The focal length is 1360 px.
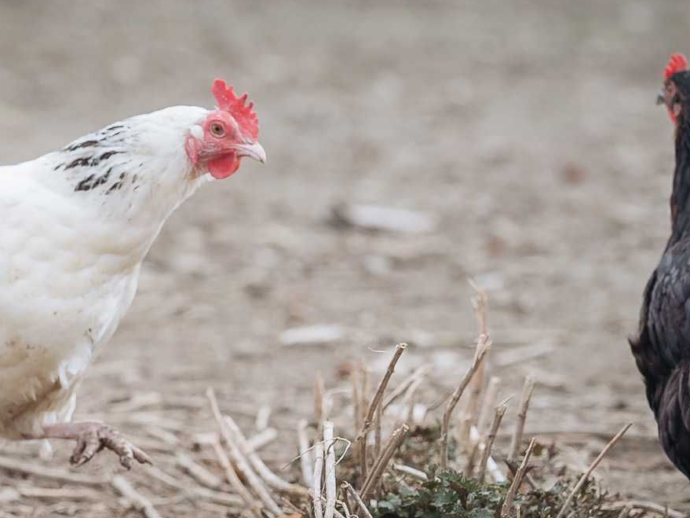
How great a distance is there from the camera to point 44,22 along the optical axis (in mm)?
11787

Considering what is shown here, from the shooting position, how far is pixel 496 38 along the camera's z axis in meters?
12.4

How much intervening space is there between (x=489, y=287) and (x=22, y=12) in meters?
7.50

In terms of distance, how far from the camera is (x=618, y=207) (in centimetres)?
716

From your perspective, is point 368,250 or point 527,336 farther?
point 368,250

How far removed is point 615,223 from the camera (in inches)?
270

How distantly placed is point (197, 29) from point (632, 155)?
4814 millimetres

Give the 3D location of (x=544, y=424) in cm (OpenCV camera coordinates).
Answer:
(66, 55, 450)

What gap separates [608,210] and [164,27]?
570cm

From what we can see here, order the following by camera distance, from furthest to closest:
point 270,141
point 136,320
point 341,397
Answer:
point 270,141
point 136,320
point 341,397

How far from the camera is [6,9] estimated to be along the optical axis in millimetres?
12275

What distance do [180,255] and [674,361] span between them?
10.4ft

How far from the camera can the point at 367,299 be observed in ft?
18.9

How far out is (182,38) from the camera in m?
11.3

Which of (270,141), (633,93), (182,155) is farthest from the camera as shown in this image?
(633,93)

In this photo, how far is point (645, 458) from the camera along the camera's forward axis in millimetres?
4355

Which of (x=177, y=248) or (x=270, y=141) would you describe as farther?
(x=270, y=141)

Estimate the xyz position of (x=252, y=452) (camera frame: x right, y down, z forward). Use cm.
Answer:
(-27, 56, 392)

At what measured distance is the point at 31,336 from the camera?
347 cm

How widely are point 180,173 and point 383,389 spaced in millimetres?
796

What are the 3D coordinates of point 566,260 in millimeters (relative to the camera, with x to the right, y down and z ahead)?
(1019, 9, 6313)

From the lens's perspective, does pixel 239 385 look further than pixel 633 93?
No

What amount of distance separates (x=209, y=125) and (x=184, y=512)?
1.13 metres
